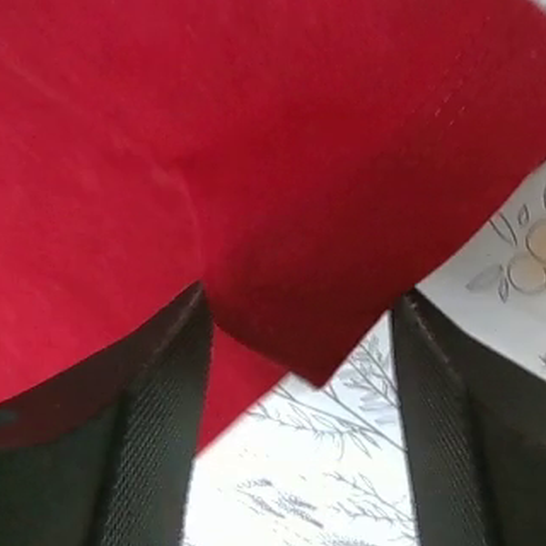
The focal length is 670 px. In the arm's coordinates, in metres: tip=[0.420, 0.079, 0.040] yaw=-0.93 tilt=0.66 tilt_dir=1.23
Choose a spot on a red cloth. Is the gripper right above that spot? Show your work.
Red cloth: at (103, 48)
Where the gripper would land: (304, 290)
Gap right in the picture: about -0.065 m
Gap up in the picture: about 0.048 m
Picture right, in the arm's axes = (cos(yaw), sin(yaw)) = (cos(-0.93), sin(-0.93)) = (0.598, -0.802)
Picture up, in the arm's axes = (-sin(yaw), cos(yaw)) = (0.802, 0.598)
Move = gap right * picture right + gap up * picture up = -0.065 * (0.598, -0.802) + 0.048 * (0.802, 0.598) = (0.000, 0.081) m
Goal = tip + move = (0.420, 0.079) + (0.000, 0.081) = (0.420, 0.160) m
Distance to move = sqrt(0.000^2 + 0.081^2) = 0.081 m
Lined up (within 0.02 m)? 0.081 >= 0.02, so no
